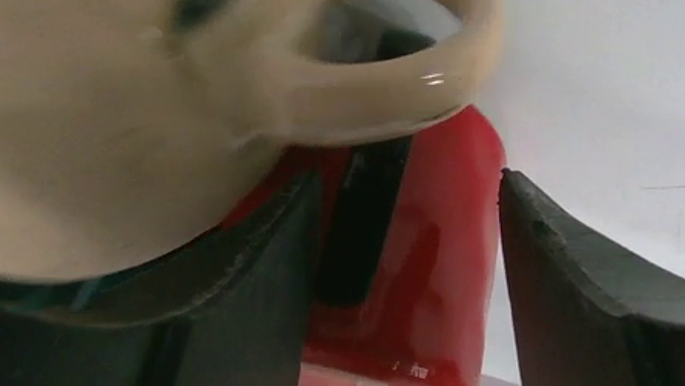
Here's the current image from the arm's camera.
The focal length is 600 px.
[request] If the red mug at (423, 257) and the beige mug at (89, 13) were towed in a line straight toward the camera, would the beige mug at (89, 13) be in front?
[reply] yes
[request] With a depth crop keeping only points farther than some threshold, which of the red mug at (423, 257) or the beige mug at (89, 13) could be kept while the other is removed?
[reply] the red mug
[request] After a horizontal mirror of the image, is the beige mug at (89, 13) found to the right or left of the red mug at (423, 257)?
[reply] right
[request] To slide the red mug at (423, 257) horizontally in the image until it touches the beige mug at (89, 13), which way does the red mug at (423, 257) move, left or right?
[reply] left
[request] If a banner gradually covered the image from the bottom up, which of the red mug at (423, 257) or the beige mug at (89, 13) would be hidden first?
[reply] the red mug
